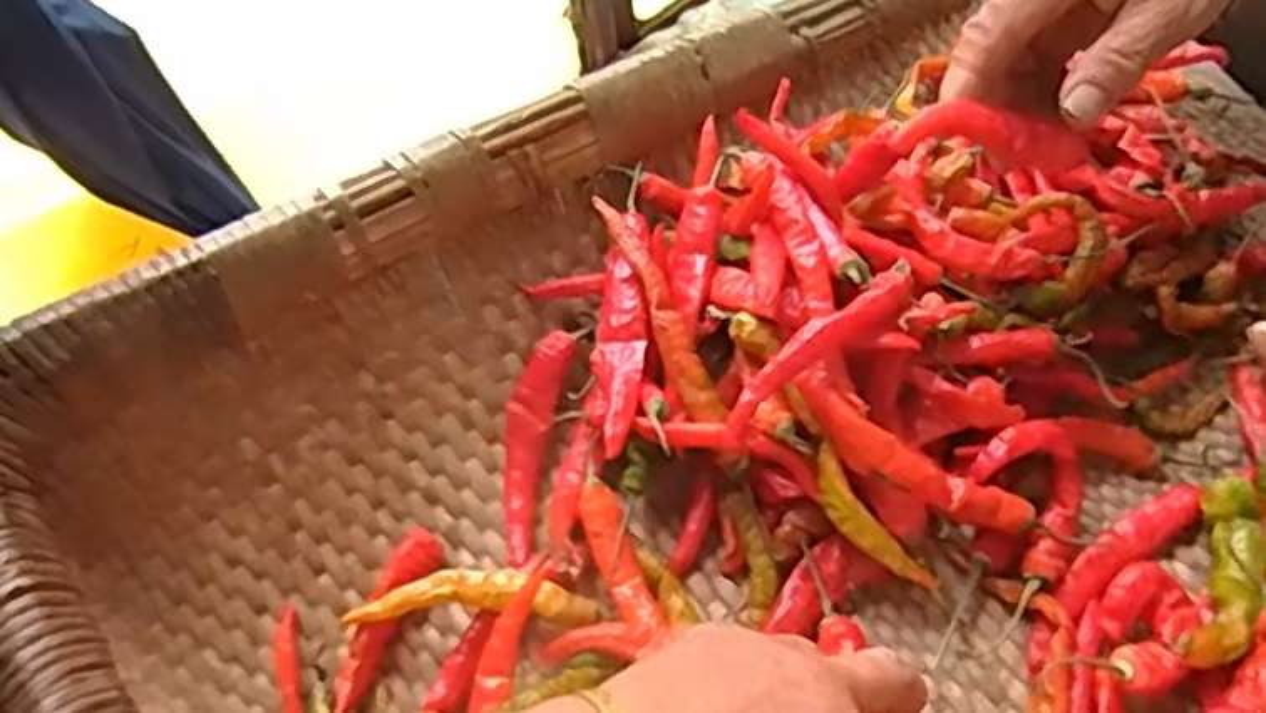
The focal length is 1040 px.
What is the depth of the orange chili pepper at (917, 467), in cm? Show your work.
Edges: (794, 383), (1026, 530)
Real size ≈ 10.3 cm
Apparent size = √((1026 - 794)² + (530 - 383)²) = 275 px
Distance from the camera = focal length × real size / apparent size = 1040 × 10.3 / 275 = 39.0 cm
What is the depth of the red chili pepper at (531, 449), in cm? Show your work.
Edges: (561, 330), (509, 565)
Real size ≈ 10.5 cm
Apparent size = √((561 - 509)² + (565 - 330)²) = 241 px
Distance from the camera = focal length × real size / apparent size = 1040 × 10.5 / 241 = 45.3 cm
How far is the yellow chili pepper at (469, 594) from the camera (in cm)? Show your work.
Edges: (345, 613), (599, 612)
Real size ≈ 10.1 cm
Apparent size = √((599 - 345)² + (613 - 612)²) = 254 px
Distance from the camera = focal length × real size / apparent size = 1040 × 10.1 / 254 = 41.4 cm
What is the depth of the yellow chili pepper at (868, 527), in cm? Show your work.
Edges: (819, 446), (931, 589)
Real size ≈ 7.0 cm
Apparent size = √((931 - 819)² + (589 - 446)²) = 182 px
Distance from the camera = focal length × real size / apparent size = 1040 × 7.0 / 182 = 40.0 cm
